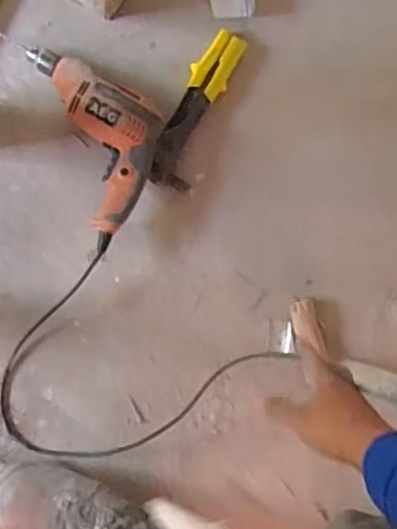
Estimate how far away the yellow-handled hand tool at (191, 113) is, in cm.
92.8
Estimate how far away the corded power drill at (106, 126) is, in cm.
89.8
